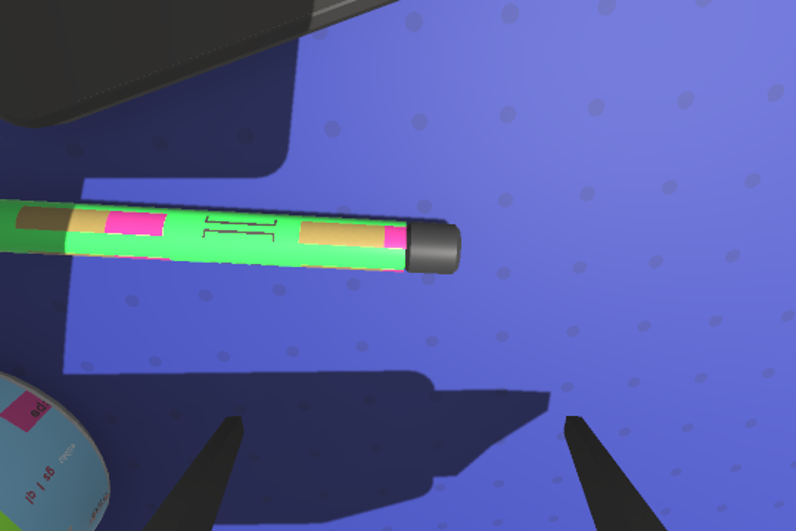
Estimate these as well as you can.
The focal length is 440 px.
Input: Report the distance the spot at (752,283) lies ahead of the fingertips along the gripper's heading. Answer in cm.
Output: 1.0 cm
Input: Which way must you shift to be aligned with the pen: left or right?
Output: left
Input: Tell me if the tool tip is pointed at the spot at (593,365) with no more than 4 cm of miss. Return a boolean.
Output: false
